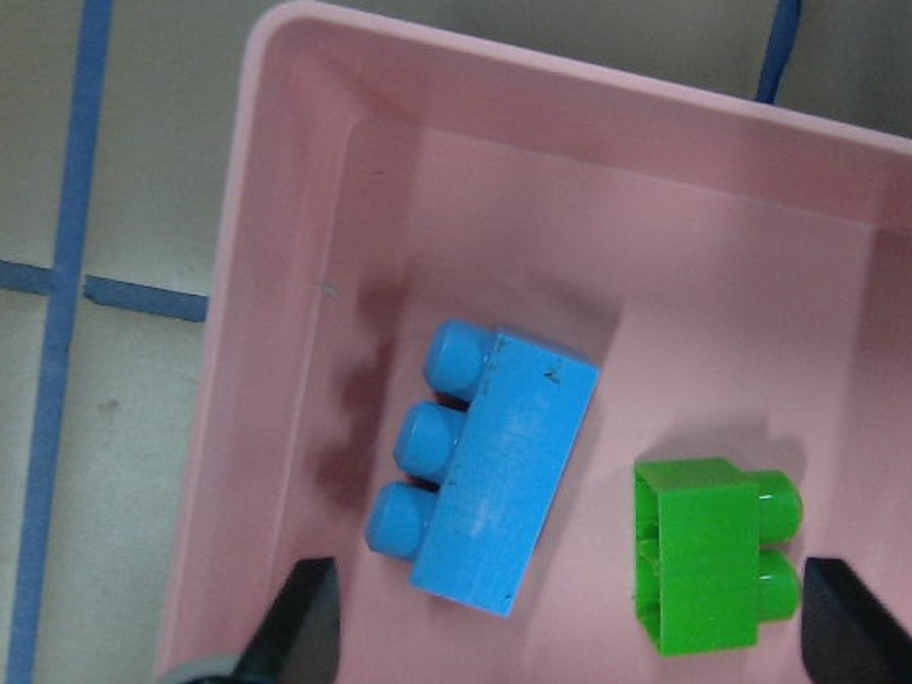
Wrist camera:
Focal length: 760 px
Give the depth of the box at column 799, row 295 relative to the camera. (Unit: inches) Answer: 13 in.
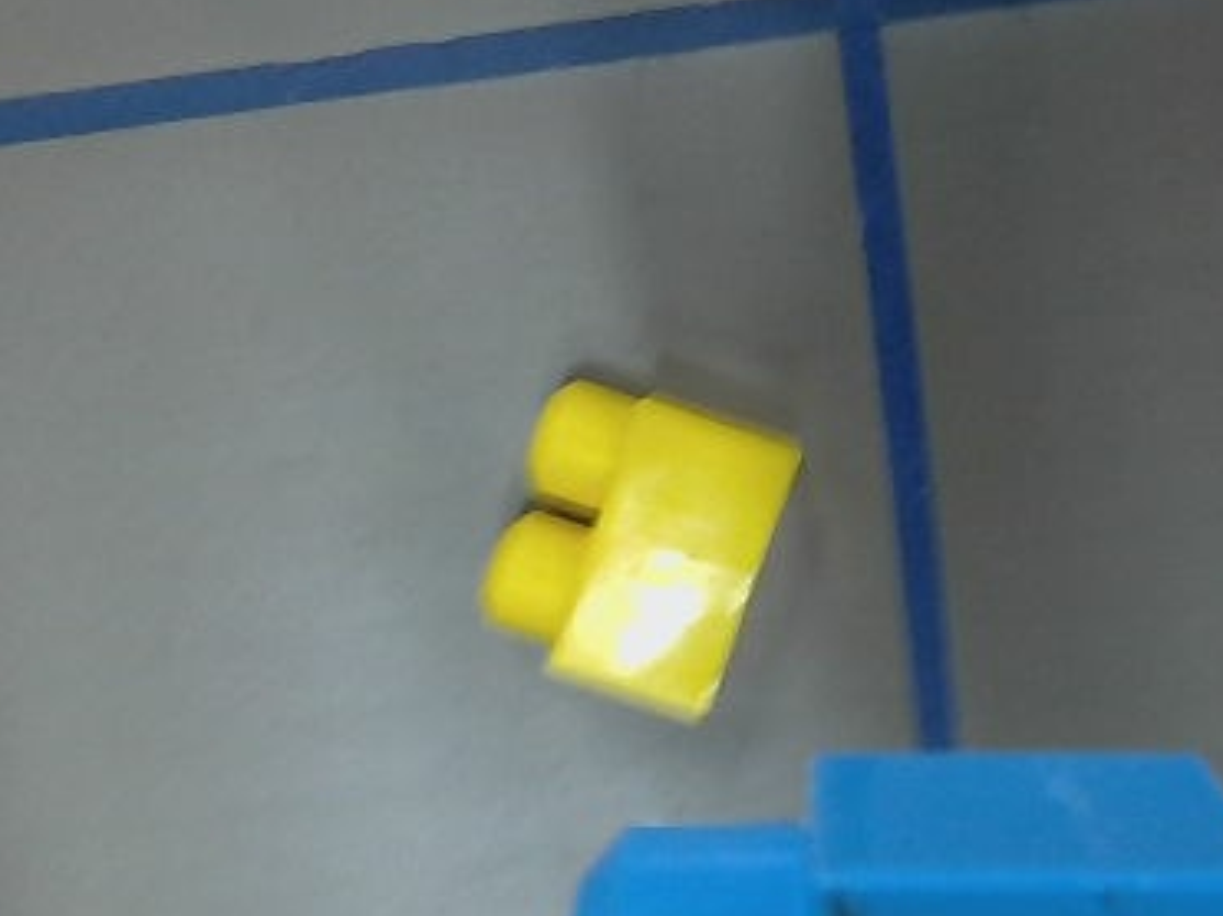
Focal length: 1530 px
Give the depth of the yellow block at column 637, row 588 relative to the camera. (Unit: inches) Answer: 13 in.
